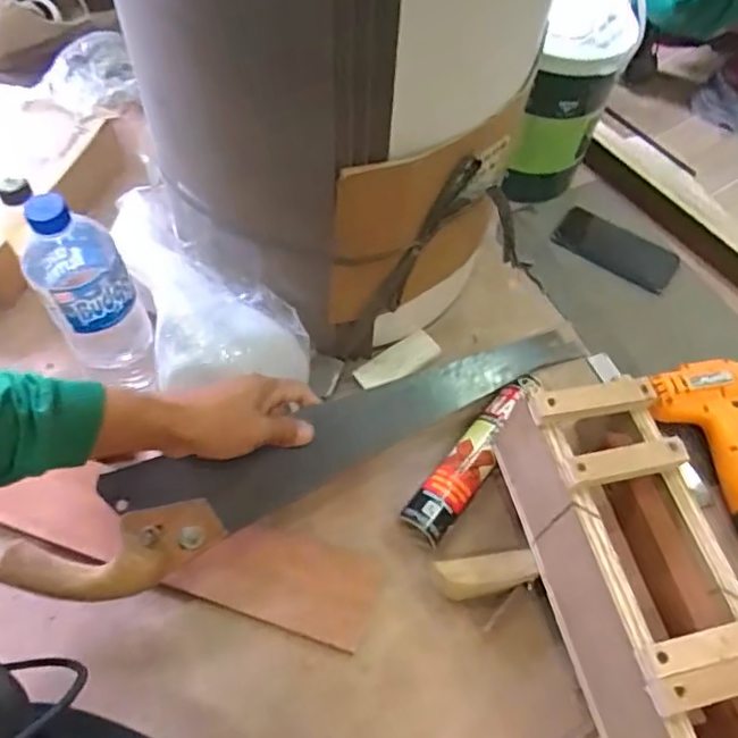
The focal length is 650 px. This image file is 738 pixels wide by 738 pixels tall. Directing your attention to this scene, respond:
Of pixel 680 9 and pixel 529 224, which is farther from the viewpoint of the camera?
pixel 680 9

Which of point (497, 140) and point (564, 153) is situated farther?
point (564, 153)

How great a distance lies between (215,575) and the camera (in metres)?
0.593

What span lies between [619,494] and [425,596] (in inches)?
7.95

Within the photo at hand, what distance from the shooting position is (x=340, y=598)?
0.606m

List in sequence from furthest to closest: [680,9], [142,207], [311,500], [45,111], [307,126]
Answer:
1. [680,9]
2. [45,111]
3. [142,207]
4. [311,500]
5. [307,126]

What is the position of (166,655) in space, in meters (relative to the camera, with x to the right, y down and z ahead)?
(-0.180, 0.255, 0.577)

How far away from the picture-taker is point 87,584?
21.64 inches

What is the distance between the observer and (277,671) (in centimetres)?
56.9

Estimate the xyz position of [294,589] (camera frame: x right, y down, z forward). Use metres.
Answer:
(-0.069, 0.204, 0.599)

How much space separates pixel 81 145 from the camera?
2.627 ft

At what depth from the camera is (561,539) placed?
55.5 centimetres

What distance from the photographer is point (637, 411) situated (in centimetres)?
54.5

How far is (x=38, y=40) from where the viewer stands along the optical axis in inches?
36.22

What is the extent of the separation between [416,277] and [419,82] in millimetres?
217

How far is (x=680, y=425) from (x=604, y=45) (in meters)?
0.430

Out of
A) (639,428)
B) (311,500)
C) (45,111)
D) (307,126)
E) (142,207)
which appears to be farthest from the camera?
(45,111)

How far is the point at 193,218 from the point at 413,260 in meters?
0.237

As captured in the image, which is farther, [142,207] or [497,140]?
[142,207]

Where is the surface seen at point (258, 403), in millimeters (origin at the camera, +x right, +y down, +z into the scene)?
(-95, 30, 557)

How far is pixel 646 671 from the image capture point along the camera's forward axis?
43.1 cm

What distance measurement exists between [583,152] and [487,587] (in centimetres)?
58.1

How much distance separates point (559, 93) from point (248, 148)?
402mm
